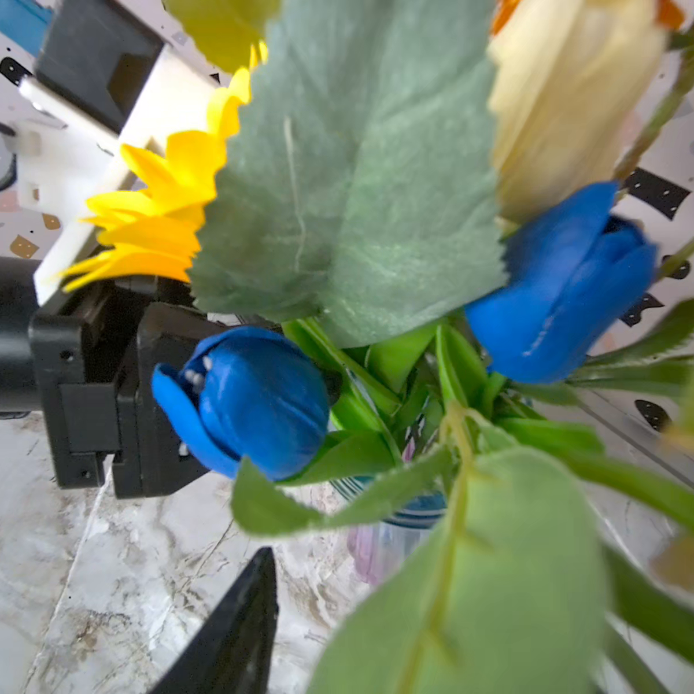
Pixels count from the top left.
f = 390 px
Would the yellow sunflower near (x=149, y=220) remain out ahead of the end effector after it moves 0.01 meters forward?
yes

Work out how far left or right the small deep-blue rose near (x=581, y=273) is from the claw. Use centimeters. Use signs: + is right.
+3.9

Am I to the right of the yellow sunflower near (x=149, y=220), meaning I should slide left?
yes

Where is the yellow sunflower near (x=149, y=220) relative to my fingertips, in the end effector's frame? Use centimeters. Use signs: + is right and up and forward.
(-5.0, +7.3, +2.4)

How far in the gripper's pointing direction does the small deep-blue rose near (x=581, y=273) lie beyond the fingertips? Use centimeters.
1.0

